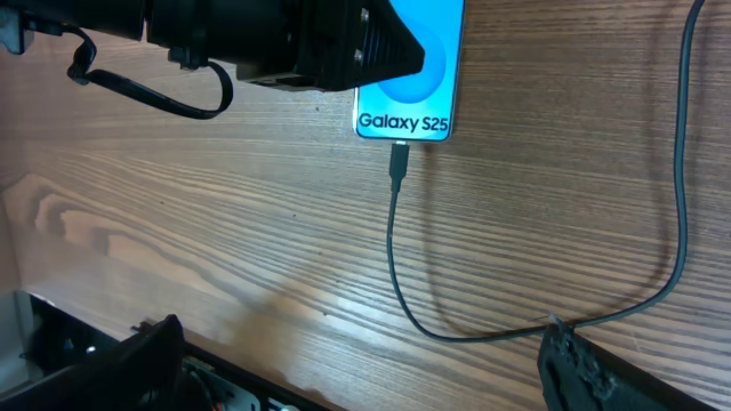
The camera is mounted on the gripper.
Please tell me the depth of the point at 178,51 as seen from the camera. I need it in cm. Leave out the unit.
17.1
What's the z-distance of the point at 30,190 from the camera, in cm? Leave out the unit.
60.4
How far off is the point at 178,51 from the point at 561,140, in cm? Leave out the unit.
22.5
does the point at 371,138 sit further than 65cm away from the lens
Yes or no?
no
